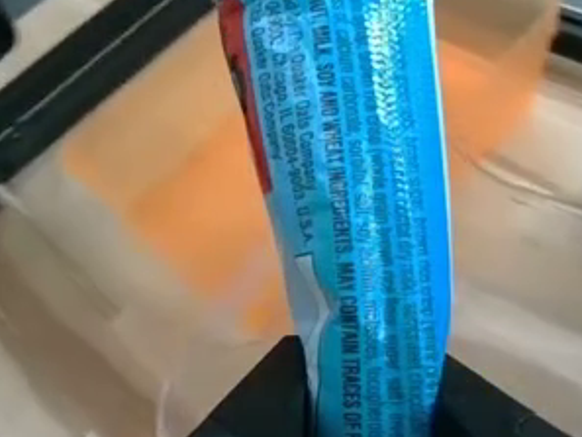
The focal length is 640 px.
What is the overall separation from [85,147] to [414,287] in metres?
0.447

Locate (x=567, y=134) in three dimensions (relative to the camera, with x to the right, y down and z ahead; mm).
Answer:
(162, -49, 374)

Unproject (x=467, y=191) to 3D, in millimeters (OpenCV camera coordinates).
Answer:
(103, -16, 373)

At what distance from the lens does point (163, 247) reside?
41.0 cm

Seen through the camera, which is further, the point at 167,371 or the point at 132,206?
the point at 132,206

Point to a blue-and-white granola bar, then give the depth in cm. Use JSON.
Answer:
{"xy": [341, 132], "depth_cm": 8.2}

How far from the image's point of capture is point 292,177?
0.084 m

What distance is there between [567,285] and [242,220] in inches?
7.65

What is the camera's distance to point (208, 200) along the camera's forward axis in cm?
42.3

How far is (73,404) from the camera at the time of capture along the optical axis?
0.359 metres

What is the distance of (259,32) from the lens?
0.087 m

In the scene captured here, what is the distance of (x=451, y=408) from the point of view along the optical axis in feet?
0.244

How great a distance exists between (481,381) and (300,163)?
3.7cm

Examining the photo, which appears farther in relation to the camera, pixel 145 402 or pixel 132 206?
pixel 132 206

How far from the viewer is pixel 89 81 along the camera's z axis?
0.510m

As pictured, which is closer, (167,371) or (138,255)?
(167,371)

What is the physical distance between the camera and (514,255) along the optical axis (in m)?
0.339

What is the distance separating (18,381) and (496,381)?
0.276m
